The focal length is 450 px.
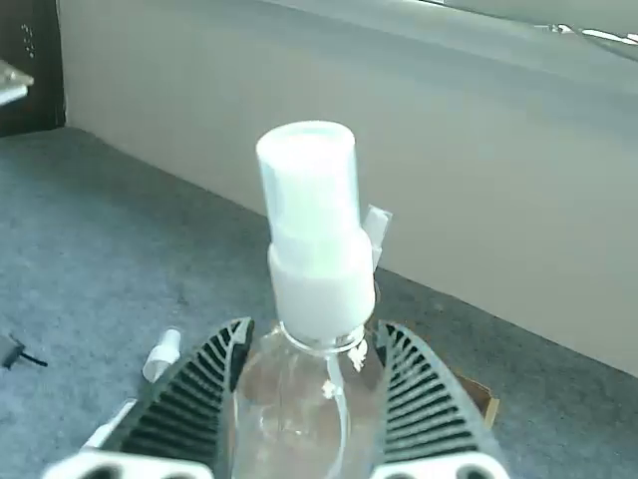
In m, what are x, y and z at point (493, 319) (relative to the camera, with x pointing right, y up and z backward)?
(0.168, -0.082, -0.462)

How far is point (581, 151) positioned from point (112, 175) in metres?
0.53

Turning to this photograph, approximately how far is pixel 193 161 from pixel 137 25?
177 millimetres

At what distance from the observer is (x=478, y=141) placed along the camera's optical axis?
41.7 cm

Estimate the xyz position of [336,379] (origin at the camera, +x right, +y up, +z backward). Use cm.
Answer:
(0.2, -3.4, -10.9)

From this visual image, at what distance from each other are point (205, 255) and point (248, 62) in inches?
8.75

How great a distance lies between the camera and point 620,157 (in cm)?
36.7

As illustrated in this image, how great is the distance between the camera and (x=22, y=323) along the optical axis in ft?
1.12

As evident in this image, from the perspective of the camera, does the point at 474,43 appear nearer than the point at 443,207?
Yes

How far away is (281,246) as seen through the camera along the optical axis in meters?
0.10

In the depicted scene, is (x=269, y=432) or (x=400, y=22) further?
(x=400, y=22)

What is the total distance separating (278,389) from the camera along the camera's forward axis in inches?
4.39

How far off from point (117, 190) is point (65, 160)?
10.6cm

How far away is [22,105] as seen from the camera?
631mm

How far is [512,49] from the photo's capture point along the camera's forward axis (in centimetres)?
35.4

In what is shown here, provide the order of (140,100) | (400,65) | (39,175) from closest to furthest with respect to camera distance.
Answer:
1. (400,65)
2. (39,175)
3. (140,100)

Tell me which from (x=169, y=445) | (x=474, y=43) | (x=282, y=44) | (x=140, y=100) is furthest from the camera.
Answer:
(x=140, y=100)

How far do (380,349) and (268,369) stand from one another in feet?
0.09

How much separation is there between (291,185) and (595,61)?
33.3 cm

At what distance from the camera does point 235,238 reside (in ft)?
1.66

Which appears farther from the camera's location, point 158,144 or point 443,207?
point 158,144

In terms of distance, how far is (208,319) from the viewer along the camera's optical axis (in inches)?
15.09

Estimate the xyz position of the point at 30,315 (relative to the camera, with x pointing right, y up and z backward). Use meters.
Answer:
(-0.232, -0.059, -0.349)
